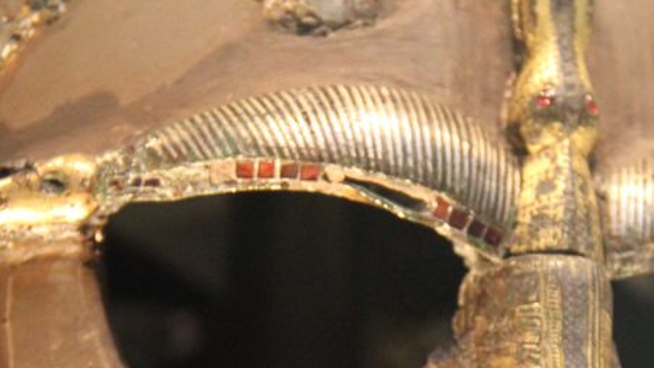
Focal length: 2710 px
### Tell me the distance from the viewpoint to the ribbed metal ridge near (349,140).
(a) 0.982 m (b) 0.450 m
b

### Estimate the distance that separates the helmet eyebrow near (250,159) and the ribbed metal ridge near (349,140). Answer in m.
0.017 m

